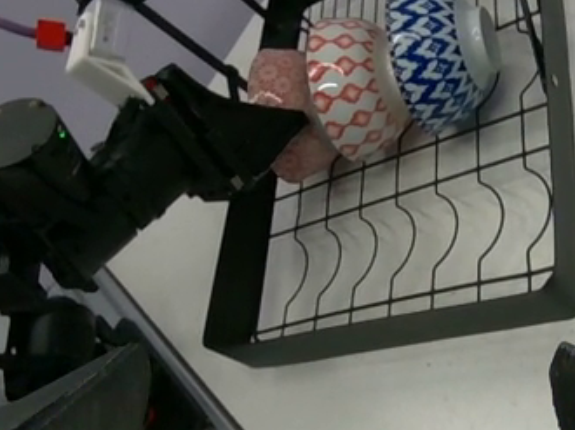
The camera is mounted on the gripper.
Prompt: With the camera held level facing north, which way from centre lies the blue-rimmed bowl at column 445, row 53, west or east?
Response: east

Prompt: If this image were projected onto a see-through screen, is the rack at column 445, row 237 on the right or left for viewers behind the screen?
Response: left

